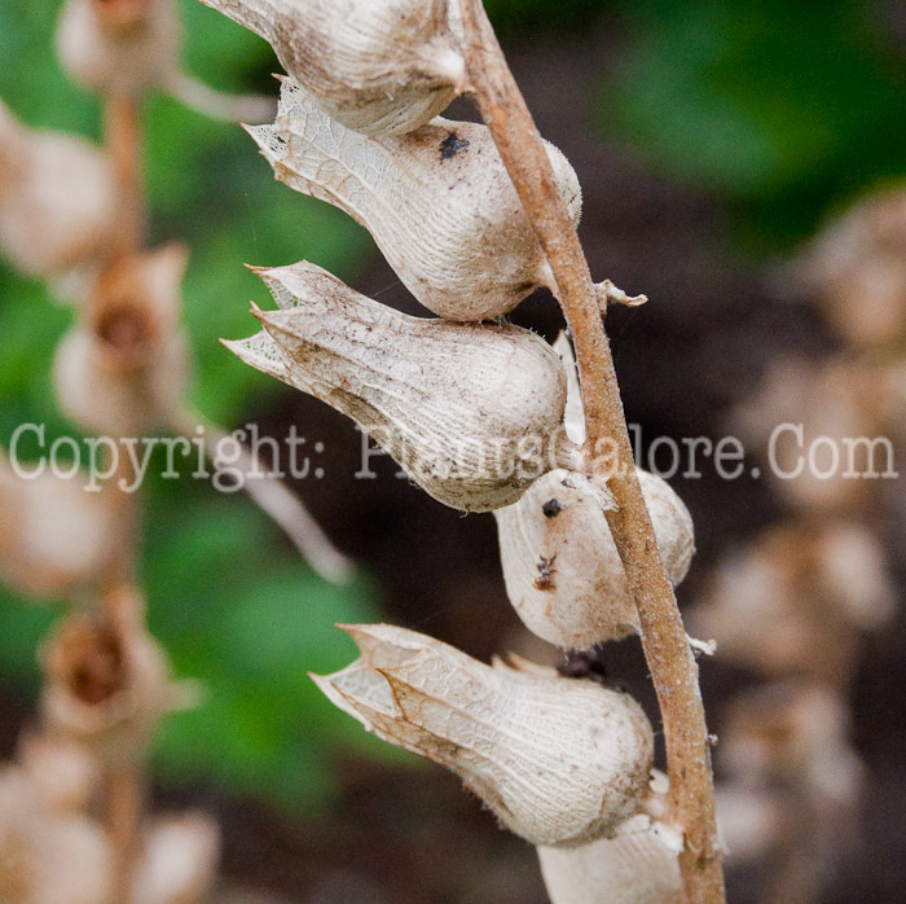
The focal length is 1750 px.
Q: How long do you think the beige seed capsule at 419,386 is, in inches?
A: 0.9 in.
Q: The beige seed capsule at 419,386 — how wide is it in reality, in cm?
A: 1.0 cm.
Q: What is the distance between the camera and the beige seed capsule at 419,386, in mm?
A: 119 mm.
